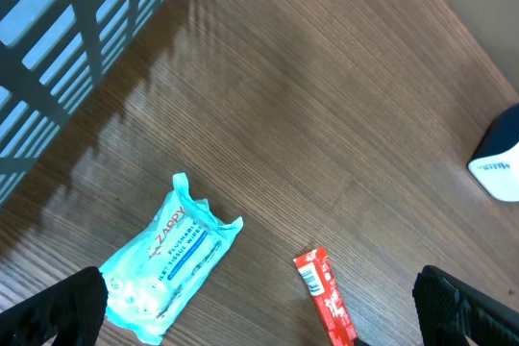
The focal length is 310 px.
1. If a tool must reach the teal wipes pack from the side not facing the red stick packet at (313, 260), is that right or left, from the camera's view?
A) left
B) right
A)
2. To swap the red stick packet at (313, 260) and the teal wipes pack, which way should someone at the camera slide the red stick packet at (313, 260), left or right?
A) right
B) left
B)
